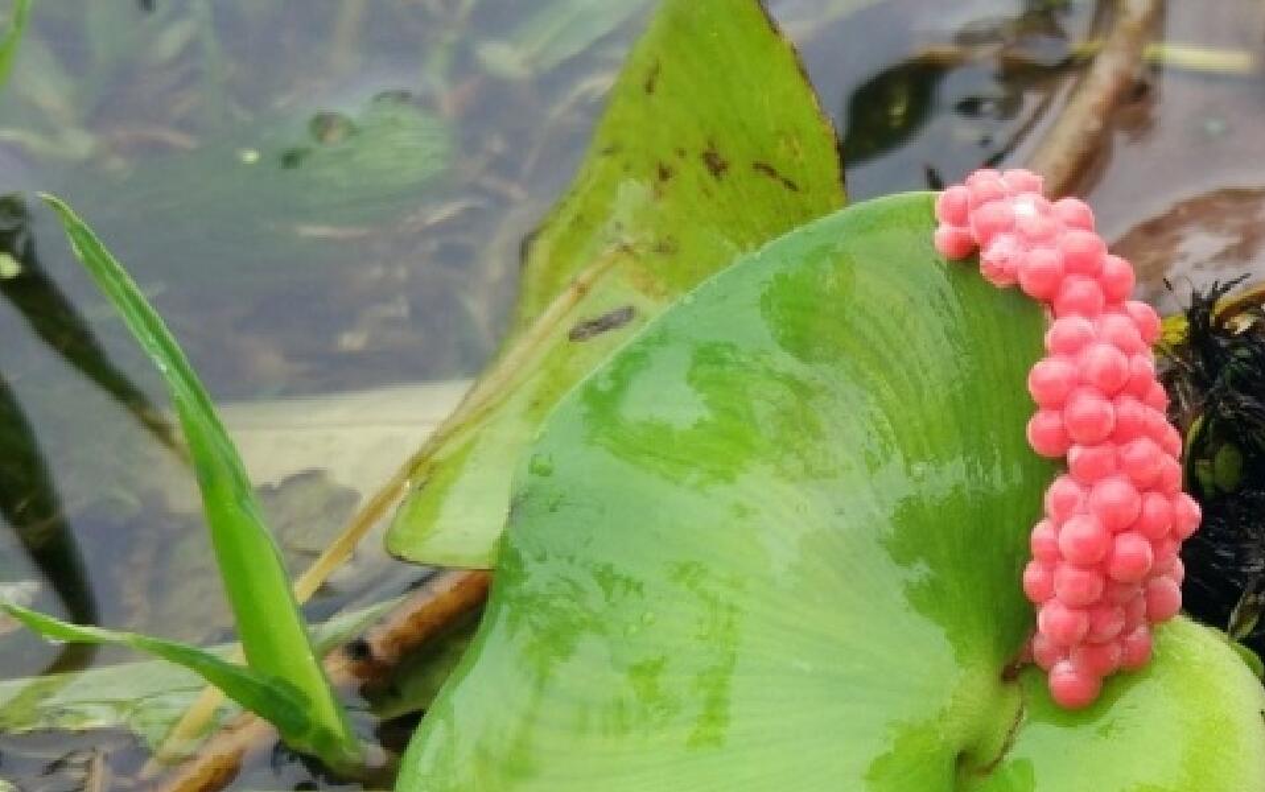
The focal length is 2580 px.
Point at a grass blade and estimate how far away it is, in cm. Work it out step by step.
Position in the image: (225, 500)
Edge pixels: (50, 196), (343, 762)
Size in pixels = sqrt((343 - 50)^2 + (762 - 196)^2) = 637 px
Actual size ≈ 4.3 cm
Distance = focal length * actual size / size in pixels = 2580 * 4.3 / 637 = 17.4 cm
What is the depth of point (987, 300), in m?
0.161
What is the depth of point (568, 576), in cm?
16.0
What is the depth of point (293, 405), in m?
0.223
